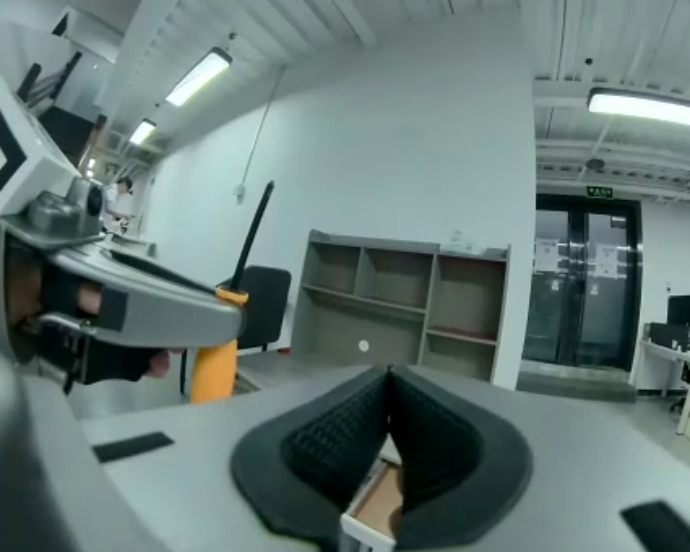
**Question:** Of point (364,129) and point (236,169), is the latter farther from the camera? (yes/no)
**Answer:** yes

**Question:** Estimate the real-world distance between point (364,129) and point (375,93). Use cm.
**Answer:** 26cm

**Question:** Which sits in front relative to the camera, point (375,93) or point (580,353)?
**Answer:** point (375,93)

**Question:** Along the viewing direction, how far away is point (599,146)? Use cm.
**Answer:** 134cm

